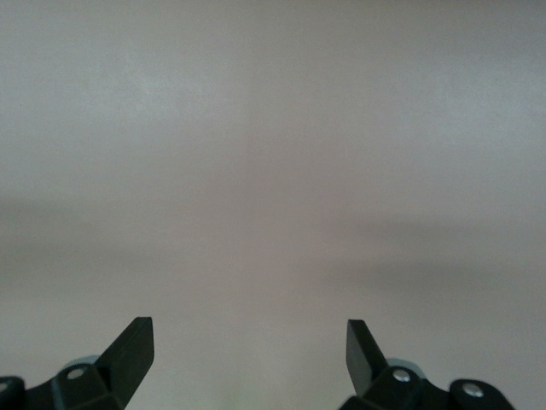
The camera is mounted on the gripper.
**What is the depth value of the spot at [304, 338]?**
0.599 m

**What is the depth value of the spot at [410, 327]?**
0.589 m

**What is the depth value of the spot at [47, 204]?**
0.564 m

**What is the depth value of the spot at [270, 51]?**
0.510 m

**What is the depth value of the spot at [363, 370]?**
0.119 m

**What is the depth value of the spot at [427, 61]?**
0.507 m

